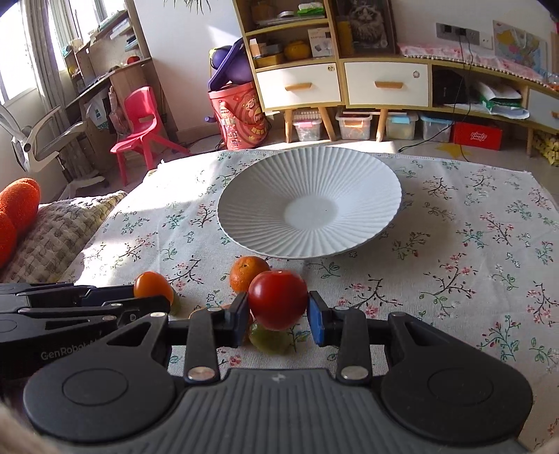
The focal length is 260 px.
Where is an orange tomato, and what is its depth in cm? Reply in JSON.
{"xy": [152, 286], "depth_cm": 17.3}
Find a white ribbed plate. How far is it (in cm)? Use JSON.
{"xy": [309, 205], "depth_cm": 32.5}
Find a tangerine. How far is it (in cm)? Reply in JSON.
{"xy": [247, 267], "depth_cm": 23.3}
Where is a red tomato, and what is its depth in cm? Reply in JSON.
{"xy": [278, 299], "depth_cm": 13.0}
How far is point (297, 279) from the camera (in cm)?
13.8
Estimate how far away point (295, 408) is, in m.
0.05
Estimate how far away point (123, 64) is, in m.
1.34
